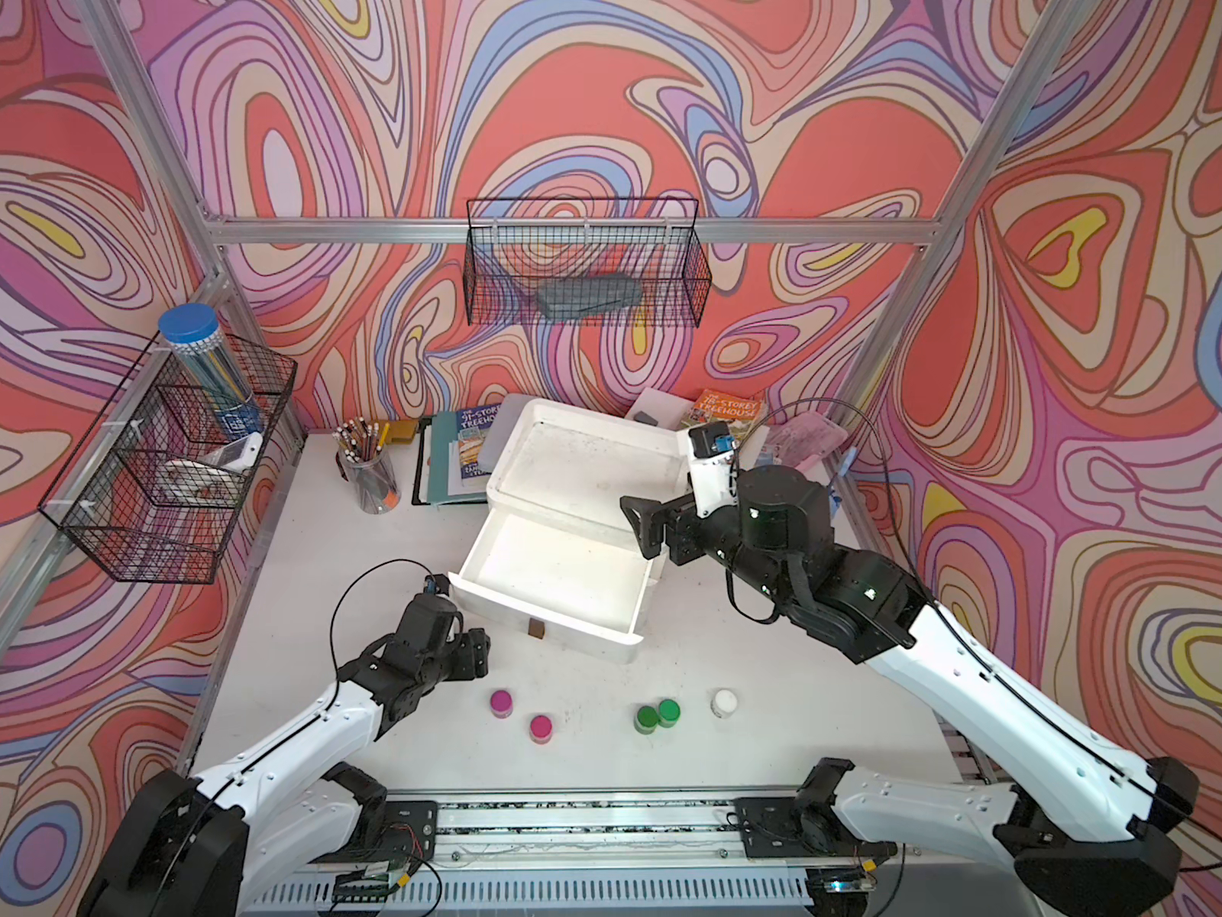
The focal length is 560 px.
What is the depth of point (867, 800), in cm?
60.6
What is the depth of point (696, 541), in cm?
58.0
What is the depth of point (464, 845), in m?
0.739
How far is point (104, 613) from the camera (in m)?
0.724
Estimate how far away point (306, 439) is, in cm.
122.4
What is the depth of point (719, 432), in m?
0.547
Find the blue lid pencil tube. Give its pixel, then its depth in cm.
(192, 329), 70.2 cm
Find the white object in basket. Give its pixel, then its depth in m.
(231, 457), 0.741 m
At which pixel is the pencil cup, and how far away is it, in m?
(360, 442), 1.003 m
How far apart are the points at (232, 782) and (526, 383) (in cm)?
88.5
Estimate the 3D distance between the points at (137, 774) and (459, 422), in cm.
76.9
